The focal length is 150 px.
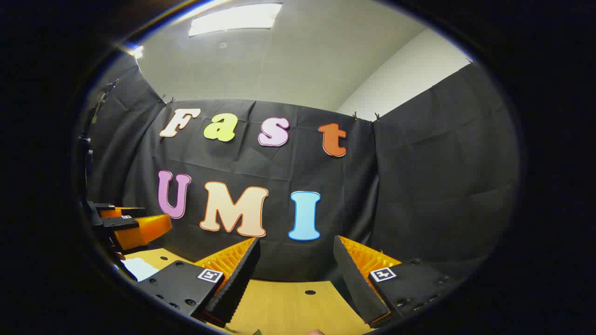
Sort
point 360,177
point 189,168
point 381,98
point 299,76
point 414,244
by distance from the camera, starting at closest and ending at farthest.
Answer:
point 414,244 → point 189,168 → point 360,177 → point 381,98 → point 299,76

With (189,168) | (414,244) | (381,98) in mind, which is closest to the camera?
(414,244)

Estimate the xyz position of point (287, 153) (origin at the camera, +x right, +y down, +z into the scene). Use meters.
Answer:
(-0.064, -0.114, 0.867)

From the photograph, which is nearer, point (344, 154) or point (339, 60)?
point (344, 154)

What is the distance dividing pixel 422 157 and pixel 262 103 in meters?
1.130

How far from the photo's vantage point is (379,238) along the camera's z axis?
723 millimetres

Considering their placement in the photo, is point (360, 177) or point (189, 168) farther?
point (360, 177)

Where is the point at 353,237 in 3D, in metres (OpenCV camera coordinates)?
(0.325, 0.446, 0.767)

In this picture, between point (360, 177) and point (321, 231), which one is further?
point (360, 177)

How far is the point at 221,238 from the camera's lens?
0.631 m

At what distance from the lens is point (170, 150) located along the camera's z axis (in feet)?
2.347

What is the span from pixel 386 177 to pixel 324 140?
0.486 m

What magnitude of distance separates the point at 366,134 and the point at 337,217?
28.74 inches

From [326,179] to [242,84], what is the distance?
7.073 feet

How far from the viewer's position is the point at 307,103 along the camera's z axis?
2342mm

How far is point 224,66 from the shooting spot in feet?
4.684

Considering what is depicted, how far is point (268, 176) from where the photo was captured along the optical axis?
0.801 meters

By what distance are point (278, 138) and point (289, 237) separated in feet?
2.124

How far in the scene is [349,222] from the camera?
2.585 feet

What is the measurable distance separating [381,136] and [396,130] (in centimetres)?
14.9

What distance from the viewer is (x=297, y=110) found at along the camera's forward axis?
100.2 cm

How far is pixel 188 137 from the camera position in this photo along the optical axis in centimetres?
77.6

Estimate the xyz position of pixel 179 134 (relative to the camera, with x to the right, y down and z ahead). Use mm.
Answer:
(-826, -290, 769)
